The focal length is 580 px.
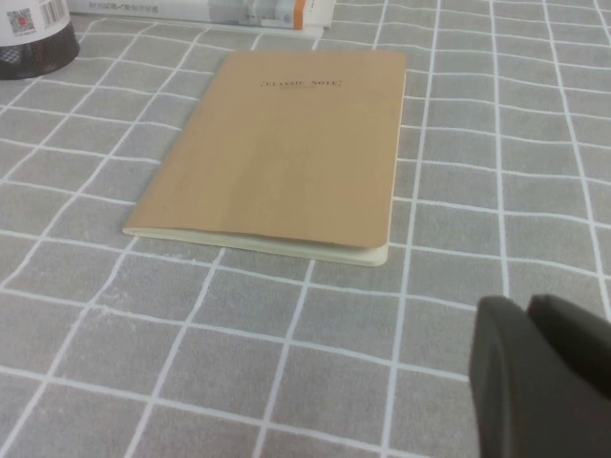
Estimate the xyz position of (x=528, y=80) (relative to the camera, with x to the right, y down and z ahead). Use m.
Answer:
(0.174, -0.117, 0.439)

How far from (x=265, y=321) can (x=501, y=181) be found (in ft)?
0.57

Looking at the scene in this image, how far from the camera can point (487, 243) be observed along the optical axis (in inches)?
12.15

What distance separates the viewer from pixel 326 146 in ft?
1.16

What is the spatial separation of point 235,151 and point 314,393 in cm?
17.1

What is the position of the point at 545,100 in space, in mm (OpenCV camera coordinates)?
(177, -97, 417)

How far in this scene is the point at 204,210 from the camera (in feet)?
1.04

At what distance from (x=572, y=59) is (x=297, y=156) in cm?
26.5

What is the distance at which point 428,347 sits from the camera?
0.851 feet

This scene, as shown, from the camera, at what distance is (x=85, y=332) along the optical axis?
26.5cm

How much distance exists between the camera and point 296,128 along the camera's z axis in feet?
1.22

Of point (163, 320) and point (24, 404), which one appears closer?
point (24, 404)

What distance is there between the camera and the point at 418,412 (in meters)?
0.24

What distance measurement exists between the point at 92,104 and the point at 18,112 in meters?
0.05

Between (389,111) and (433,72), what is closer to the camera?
(389,111)

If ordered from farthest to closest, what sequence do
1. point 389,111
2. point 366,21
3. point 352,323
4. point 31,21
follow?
point 366,21 → point 31,21 → point 389,111 → point 352,323

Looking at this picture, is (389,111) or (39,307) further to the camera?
(389,111)

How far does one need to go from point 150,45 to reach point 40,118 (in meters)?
0.12

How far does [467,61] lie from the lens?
46.0 centimetres

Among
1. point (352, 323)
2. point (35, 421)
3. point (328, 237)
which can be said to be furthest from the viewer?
point (328, 237)

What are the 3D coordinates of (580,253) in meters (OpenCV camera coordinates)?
(0.147, 0.009, 0.304)

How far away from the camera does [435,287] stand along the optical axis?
0.939ft

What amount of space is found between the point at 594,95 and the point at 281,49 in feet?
0.79
